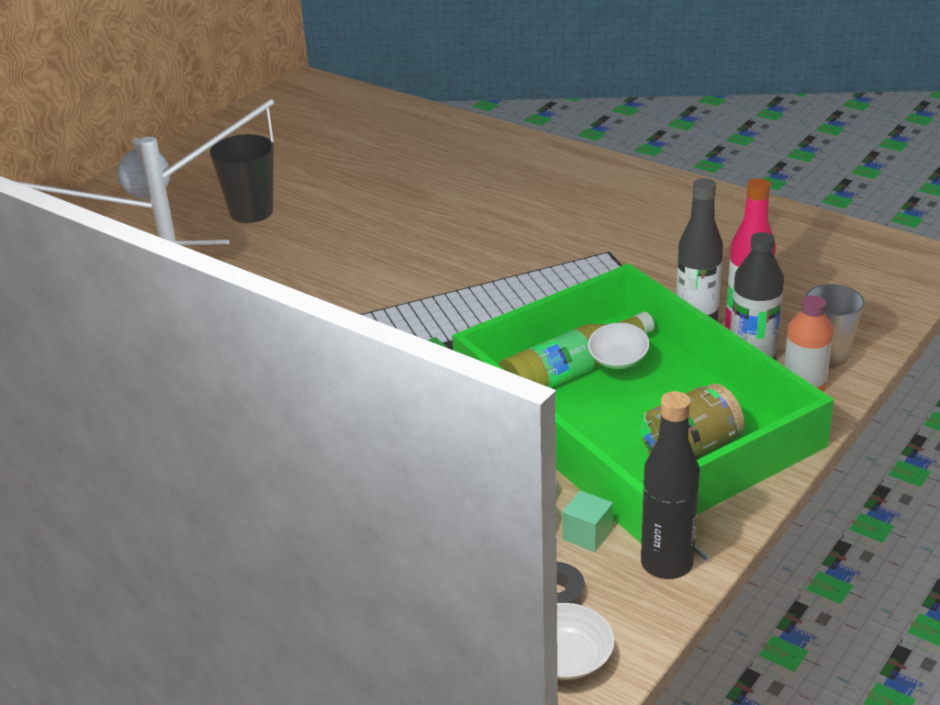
Along the viewing direction, how far away is the spot at x=831, y=697? 2.24 m
Of the two, the bowl near x=619, y=345 and the bottle near x=670, y=495, which one is farther back? The bowl
What's the distance to the cube near x=587, y=520 from the camera position? 1.58 m
How far is the spot at x=753, y=472 from me, looking through this camera? 1.67 m
Please report the distance between the lens and the spot at x=485, y=498. 1.09 m
Which is the more faraway one, the spot at x=12, y=119 or the spot at x=162, y=252? The spot at x=12, y=119
Camera-to-spot at x=755, y=543 range? 1.60 m
